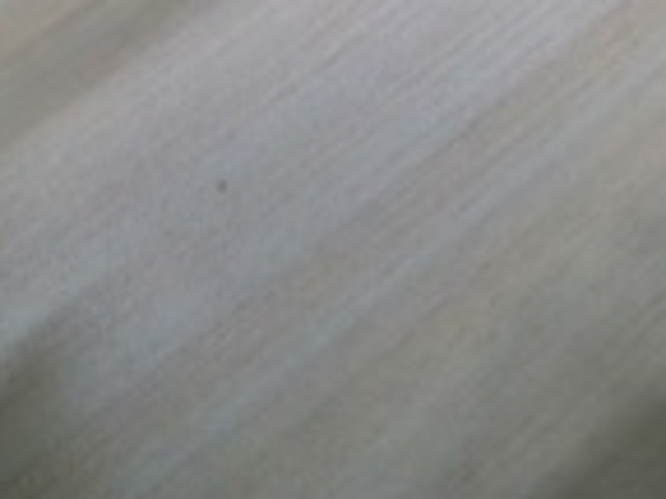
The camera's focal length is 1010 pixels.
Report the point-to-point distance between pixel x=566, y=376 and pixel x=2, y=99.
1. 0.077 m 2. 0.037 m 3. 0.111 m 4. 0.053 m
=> 1. 0.077 m
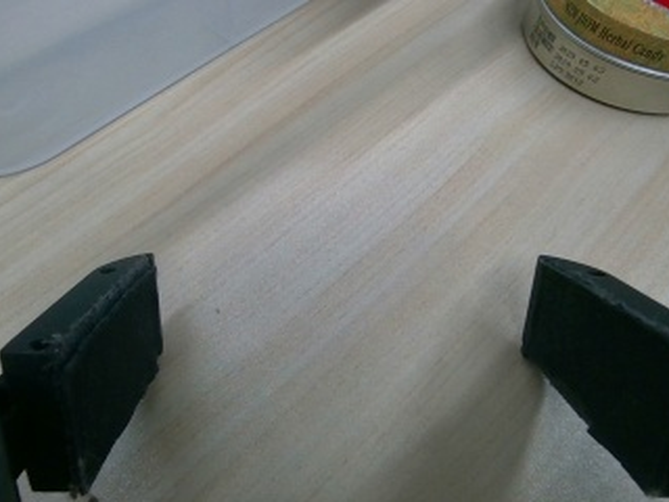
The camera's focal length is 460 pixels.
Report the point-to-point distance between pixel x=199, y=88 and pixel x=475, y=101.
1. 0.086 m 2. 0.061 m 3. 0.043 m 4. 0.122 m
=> 1. 0.086 m
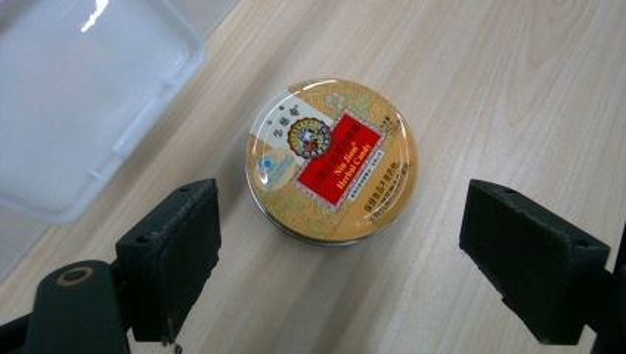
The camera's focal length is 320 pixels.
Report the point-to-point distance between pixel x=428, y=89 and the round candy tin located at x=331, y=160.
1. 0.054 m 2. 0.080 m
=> 2. 0.080 m
